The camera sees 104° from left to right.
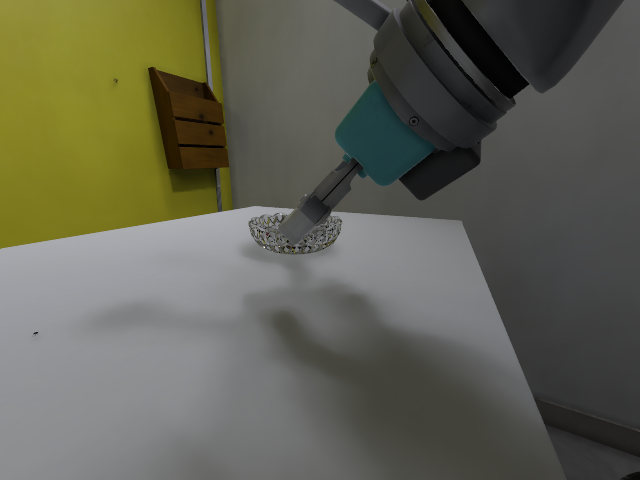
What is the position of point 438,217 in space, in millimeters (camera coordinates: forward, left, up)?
(927, -440, 84)

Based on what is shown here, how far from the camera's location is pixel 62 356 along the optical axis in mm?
120

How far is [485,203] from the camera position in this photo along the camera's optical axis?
850 mm

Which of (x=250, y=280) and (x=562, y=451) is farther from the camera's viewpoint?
(x=562, y=451)

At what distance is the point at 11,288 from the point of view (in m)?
0.19

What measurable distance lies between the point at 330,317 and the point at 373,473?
83 mm

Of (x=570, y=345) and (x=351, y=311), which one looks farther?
(x=570, y=345)

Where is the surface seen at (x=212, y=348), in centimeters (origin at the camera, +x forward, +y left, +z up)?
(12.5, 5.4, -5.4)

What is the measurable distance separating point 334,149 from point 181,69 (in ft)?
2.42

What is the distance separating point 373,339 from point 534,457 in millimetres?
69

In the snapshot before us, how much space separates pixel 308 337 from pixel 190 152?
1.13 meters

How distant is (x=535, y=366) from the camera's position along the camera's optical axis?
2.915 feet

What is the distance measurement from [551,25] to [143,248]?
36.0cm

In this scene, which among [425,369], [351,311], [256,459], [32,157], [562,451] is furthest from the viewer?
[562,451]

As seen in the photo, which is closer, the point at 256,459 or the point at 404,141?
the point at 256,459

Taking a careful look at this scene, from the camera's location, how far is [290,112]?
1.11m

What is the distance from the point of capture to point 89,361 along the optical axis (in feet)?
0.38

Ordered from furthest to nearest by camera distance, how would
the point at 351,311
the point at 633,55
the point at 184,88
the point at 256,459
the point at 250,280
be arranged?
the point at 184,88, the point at 633,55, the point at 250,280, the point at 351,311, the point at 256,459

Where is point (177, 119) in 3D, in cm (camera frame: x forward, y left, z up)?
(104.7, 59.7, 50.5)

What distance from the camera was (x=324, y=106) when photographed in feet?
3.39

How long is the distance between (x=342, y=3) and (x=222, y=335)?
0.17m

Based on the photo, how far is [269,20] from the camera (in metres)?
1.06

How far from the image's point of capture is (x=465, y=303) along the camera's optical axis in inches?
6.67
